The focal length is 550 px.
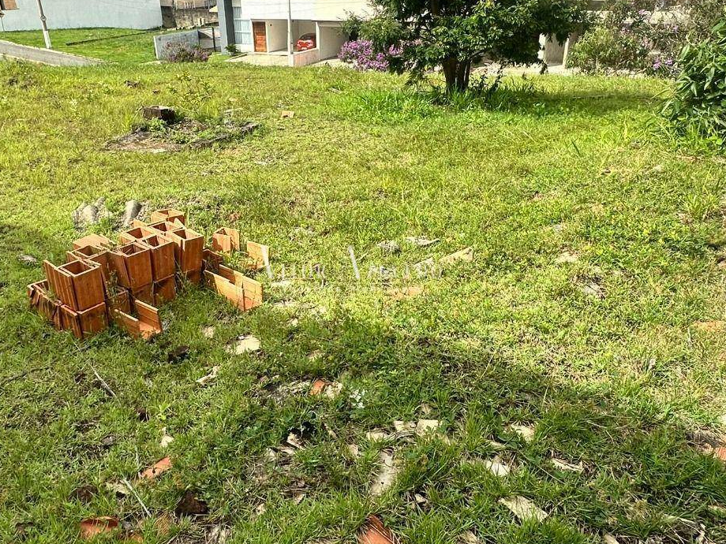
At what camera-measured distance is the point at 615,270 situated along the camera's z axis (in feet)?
11.8

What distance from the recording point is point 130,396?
2.67 meters

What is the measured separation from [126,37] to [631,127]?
3418cm

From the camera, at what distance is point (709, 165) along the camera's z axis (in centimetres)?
473

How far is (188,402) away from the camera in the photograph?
2.62 metres

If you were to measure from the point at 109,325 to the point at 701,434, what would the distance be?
119 inches

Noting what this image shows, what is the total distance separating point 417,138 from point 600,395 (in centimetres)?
476

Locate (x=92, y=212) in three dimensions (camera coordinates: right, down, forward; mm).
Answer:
(-2446, -539, 4694)

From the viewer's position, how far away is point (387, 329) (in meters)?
3.12

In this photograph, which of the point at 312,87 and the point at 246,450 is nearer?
the point at 246,450

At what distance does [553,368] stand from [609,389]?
0.25 meters

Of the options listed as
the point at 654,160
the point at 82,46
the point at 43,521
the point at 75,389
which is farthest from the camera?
the point at 82,46

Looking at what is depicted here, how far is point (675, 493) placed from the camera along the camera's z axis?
220 cm

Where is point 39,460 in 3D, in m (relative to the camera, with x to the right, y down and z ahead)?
(-1.40, 0.81, 2.29)

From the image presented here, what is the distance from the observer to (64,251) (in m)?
4.17

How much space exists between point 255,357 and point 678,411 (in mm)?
1985

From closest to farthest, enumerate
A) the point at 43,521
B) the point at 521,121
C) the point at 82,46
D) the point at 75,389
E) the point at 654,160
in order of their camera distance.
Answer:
the point at 43,521
the point at 75,389
the point at 654,160
the point at 521,121
the point at 82,46

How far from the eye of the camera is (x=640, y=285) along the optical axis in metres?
3.45

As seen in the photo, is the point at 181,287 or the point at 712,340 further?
the point at 181,287

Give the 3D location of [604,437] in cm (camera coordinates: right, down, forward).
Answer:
(99, 68, 243)

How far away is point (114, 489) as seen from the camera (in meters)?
2.17

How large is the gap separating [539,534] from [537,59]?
7800mm

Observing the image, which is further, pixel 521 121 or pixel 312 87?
pixel 312 87
